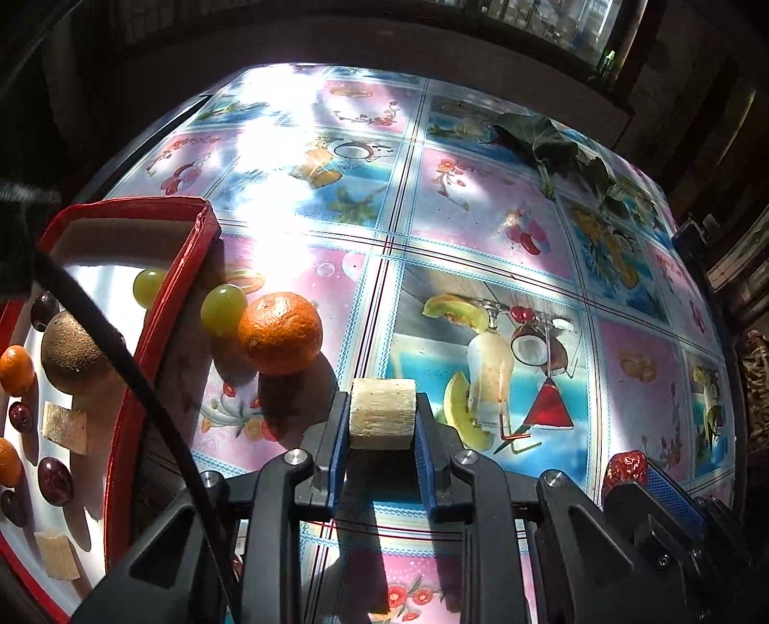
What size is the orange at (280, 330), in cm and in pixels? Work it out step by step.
True span ≈ 3.5 cm
Edge pixels: (259, 297), (304, 368)
Span in the image = √((304 - 259)² + (368 - 297)²) = 84 px
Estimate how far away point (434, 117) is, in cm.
27.6
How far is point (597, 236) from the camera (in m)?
0.22
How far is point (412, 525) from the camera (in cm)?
10.7
